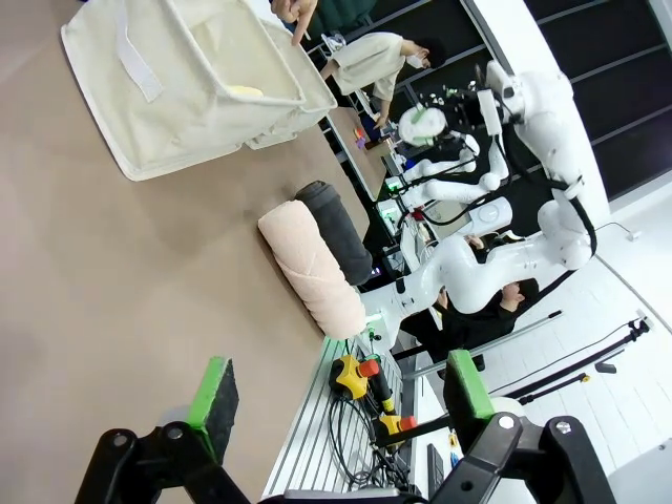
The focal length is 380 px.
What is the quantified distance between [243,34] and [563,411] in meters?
2.929

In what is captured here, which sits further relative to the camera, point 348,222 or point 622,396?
point 622,396

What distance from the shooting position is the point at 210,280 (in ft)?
1.286

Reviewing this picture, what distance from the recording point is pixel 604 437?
1888mm

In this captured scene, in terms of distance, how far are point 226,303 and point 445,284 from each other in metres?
0.735

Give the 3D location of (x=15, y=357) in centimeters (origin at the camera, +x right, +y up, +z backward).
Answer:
(-19.9, -6.2, -17.1)

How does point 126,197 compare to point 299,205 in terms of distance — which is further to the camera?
point 299,205

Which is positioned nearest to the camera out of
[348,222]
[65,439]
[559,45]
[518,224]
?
[65,439]

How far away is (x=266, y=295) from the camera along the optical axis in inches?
18.82

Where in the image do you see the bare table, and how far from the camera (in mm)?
(127, 272), 292 mm

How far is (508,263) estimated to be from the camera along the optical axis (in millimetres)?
913

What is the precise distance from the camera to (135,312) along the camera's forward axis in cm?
28.3

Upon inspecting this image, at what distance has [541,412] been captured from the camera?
2.419 m

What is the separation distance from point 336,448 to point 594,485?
729mm

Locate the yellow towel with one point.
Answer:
[248,92]

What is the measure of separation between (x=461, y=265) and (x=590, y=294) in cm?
300.8

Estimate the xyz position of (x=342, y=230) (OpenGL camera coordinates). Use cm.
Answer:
(1.3, 4.9, -67.8)

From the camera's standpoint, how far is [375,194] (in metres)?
2.152

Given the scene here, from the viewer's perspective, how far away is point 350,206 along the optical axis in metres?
1.053
